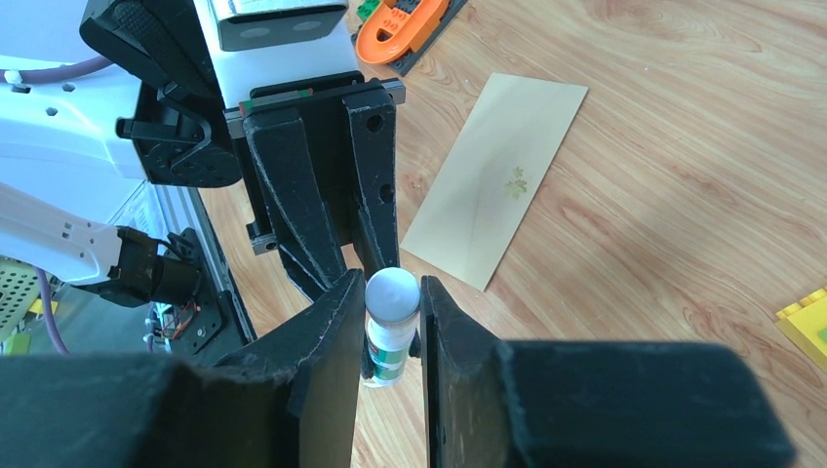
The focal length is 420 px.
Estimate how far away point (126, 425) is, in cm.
3.1
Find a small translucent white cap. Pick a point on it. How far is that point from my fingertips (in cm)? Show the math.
Where the fingertips would meet: pixel (392, 282), depth ≈ 14.9 cm
Small translucent white cap: pixel (391, 292), depth ≈ 14.1 cm
Ahead = object depth − fingertip depth = 14.1 − 14.9 = -0.8 cm
Right of the fingertips ≈ 0.0 cm
Down from the fingertips ≈ 0.3 cm
Straight-line distance = √(ahead² + right² + down²) = √((-0.8)² + 0.0² + 0.3²) = 0.9 cm
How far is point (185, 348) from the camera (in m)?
0.569
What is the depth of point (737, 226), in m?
0.309
